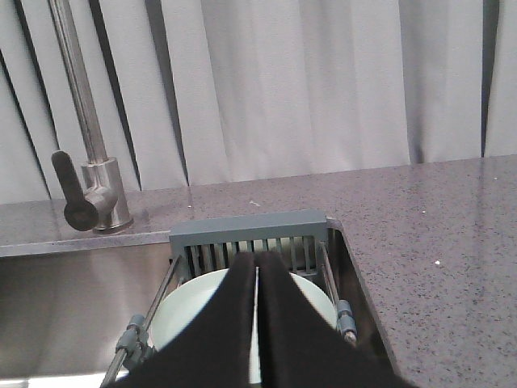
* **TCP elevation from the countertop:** 0.131 m
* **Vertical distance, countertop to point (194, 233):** 0.000 m
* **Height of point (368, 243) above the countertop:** 0.000 m
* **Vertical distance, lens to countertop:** 0.198 m
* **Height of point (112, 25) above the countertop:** 0.250 m
